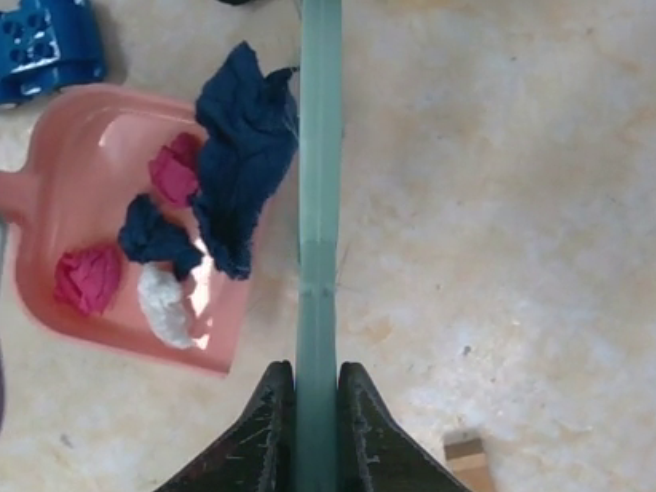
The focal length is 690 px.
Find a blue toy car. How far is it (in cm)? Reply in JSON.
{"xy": [24, 51], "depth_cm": 40.2}
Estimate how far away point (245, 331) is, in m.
0.453
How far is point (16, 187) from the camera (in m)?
0.363
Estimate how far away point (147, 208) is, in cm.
38.2
